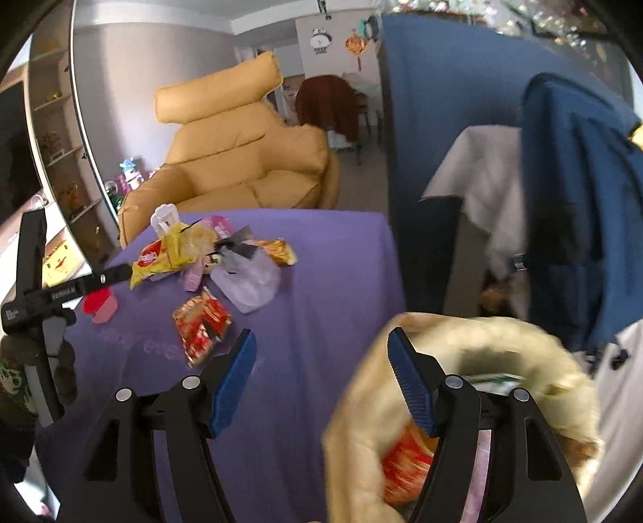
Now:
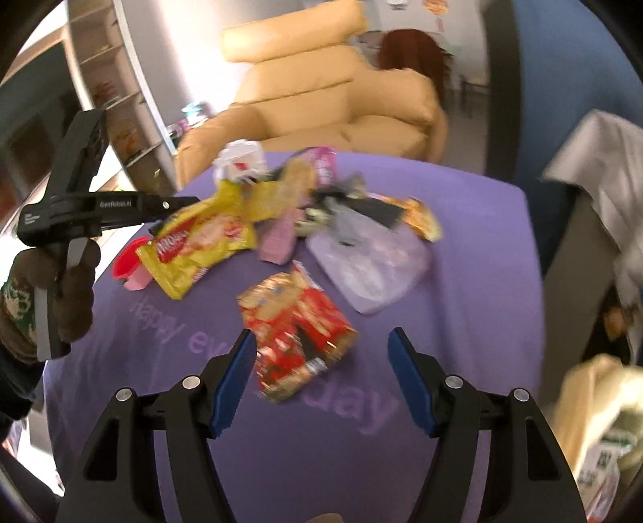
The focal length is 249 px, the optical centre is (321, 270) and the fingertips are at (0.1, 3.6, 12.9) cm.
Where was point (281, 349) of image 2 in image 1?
[197, 336]
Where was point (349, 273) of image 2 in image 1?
[236, 290]
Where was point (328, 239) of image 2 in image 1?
[221, 271]
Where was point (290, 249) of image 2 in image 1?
[200, 280]
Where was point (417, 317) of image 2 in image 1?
[279, 312]
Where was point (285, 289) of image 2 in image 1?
[199, 304]
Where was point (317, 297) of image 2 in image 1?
[214, 303]
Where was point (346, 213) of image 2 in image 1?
[232, 254]
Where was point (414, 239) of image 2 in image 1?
[272, 264]
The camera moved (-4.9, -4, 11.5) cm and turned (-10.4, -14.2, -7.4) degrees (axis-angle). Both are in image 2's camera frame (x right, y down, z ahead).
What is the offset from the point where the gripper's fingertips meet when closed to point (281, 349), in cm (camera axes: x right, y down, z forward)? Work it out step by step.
Same point in image 1: (197, 336)
Lens distortion: large, but it mostly cancels out here
Without the rotation = (197, 336) rotated by (10.4, 14.2, 7.4) degrees = (265, 275)
Parallax in y = 275 - 349 = -74 px
Pixels from centre = 275 - 270 = 5 px
Depth = (focal length · move down - pixels from centre · move ahead) / parallax = (249 · (-4) - 5 · 11.5) / (-74) = (-996 - 57.5) / (-74) = -1053.5 / (-74) = 14.2 cm
Right of the camera ≈ -2.4 cm
Down from the camera ≈ 4.7 cm
Offset = (right, down, depth) - fingertips = (-2.4, 4.7, 14.2) - (0.1, 3.6, 12.9) = (-2.5, 1.1, 1.3) cm
Would closing now pinch that exact spot? maybe
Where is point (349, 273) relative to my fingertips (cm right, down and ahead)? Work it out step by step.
Same point in image 1: (236, 290)
Lens distortion: too large to triangulate
Depth ≈ 18.7 cm
Right of the camera = (x - centre x) · depth / focal length = (349 - 321) · 18.7 / 249 = 2.1 cm
Down from the camera = (y - centre y) · depth / focal length = (273 - 270) · 18.7 / 249 = 0.2 cm
Offset = (right, down, depth) - fingertips = (2.1, 0.2, 18.7) - (0.1, 3.6, 12.9) = (2.0, -3.4, 5.8) cm
Would closing now pinch that exact spot? no
